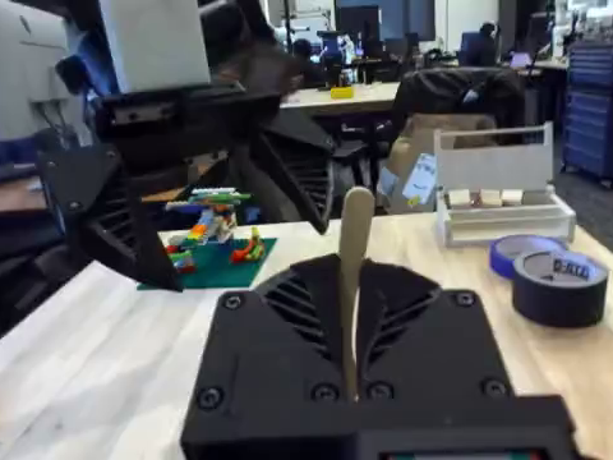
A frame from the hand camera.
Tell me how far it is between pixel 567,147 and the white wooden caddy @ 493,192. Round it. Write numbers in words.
three hundred fifty-nine centimetres

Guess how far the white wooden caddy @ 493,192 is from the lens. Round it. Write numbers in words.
sixty-nine centimetres

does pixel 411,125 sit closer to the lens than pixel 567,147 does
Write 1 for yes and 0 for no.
1

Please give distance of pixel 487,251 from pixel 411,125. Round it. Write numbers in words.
one hundred thirteen centimetres

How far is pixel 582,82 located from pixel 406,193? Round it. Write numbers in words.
two hundred sixty-eight centimetres

